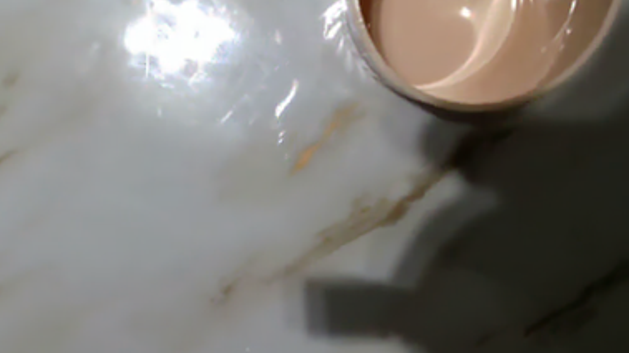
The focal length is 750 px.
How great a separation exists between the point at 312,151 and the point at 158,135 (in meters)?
0.071

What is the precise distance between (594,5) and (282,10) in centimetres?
13.5

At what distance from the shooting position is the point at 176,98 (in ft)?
1.117

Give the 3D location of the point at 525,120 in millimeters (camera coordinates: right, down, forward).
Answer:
(94, -25, 346)

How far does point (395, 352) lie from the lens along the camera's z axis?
0.359 m

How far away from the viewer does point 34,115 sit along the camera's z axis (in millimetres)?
340

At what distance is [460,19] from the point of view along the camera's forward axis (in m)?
0.333

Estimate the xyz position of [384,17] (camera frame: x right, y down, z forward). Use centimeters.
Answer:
(3.0, -6.8, 32.9)

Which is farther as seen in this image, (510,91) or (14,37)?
(14,37)

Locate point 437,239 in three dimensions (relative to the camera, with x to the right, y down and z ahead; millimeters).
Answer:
(57, 29, 352)

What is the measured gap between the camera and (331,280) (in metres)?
0.354

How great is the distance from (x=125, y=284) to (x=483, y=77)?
18.9 centimetres

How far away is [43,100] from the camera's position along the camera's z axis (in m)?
0.339

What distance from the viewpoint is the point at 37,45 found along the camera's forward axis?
1.101 feet

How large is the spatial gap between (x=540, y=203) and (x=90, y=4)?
8.73 inches

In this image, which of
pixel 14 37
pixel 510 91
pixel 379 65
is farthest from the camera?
pixel 14 37

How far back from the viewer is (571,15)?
0.905 feet

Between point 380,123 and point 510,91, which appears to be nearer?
point 510,91

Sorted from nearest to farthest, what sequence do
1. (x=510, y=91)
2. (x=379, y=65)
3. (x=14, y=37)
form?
1. (x=379, y=65)
2. (x=510, y=91)
3. (x=14, y=37)

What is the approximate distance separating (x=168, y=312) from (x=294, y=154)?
0.319ft

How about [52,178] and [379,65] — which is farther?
[52,178]

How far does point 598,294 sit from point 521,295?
0.113 feet

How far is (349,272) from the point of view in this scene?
35.4 centimetres
